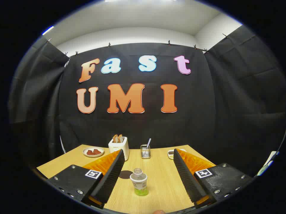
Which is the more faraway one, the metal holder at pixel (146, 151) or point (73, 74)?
Point (73, 74)
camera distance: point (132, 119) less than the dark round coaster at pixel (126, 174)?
No
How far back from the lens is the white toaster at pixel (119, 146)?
56.7 cm
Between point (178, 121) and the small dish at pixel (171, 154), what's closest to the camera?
The small dish at pixel (171, 154)
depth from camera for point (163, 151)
74.2 cm
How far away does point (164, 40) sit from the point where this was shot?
105.8 cm
